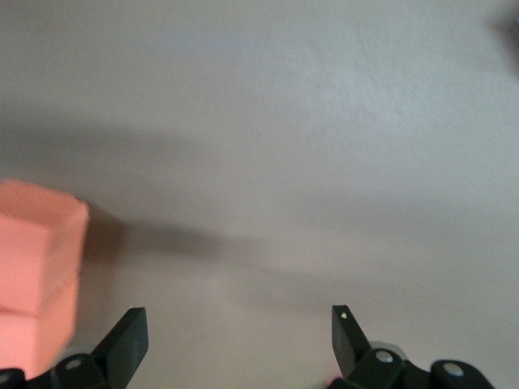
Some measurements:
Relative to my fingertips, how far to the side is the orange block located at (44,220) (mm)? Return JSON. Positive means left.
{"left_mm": 126}

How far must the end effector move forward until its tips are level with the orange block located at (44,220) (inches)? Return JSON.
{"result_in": 1.5}

